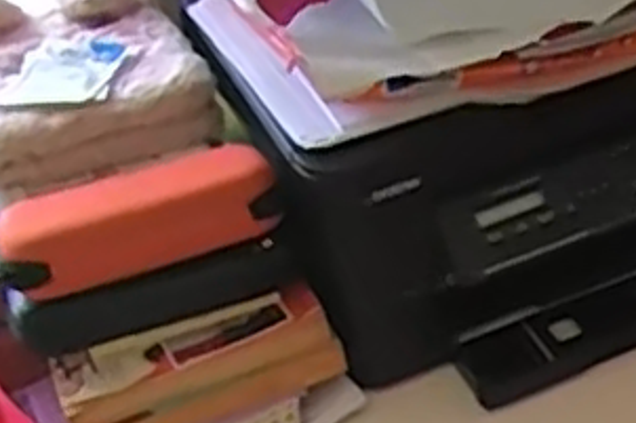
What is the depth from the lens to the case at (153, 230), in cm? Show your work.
Edges: (0, 259), (273, 180)
True span parallel to the image plane ≈ 17.8 cm
Span in the image = sqrt((273 - 0)^2 + (259 - 180)^2) = 284 px
Focal length ≈ 1170 px
Distance from the camera = focal length * true span / span in the image = 1170 * 17.8 / 284 = 73.3 cm
